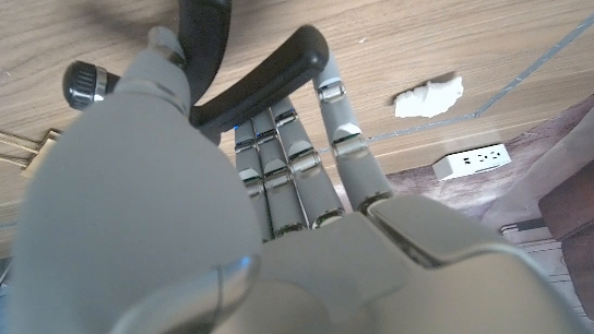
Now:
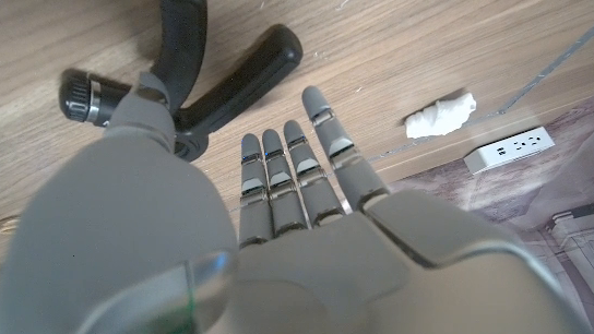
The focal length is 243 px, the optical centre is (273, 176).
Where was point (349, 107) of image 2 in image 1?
[349, 63]
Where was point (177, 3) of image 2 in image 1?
moved
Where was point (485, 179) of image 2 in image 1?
[448, 187]
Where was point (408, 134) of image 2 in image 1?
[397, 114]
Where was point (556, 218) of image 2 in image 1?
[504, 230]
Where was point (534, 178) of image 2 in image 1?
[490, 191]
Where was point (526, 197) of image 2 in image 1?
[482, 207]
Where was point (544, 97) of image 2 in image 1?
[513, 108]
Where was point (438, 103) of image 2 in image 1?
[429, 83]
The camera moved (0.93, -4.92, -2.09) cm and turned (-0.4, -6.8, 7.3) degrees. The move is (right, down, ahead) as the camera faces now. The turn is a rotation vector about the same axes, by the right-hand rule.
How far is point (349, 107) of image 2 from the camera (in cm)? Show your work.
In image 1: (349, 63)
Lens distortion: small, but non-square pixels can throw off triangulation
Depth ~ 25.1 cm
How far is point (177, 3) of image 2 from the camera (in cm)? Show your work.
In image 1: it moved, so can't triangulate
Depth ~ 10.7 cm
